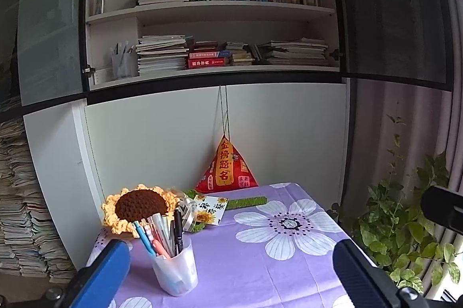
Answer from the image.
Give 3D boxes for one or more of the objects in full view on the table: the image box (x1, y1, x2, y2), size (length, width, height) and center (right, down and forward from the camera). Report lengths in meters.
1. white plastic pen cup: [153, 235, 198, 296], [0.083, 0.041, 0.087], [-0.085, 0.193, 0.372] m

